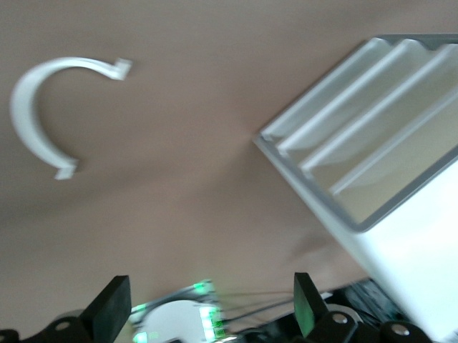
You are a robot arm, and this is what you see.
Looking down the gripper's axis, the fingertips are behind the white curved clip seen at [24, 117] by 0.213 m.
Laterally, the white curved clip seen at [24, 117] lies away from the gripper tips by 0.266 m left.
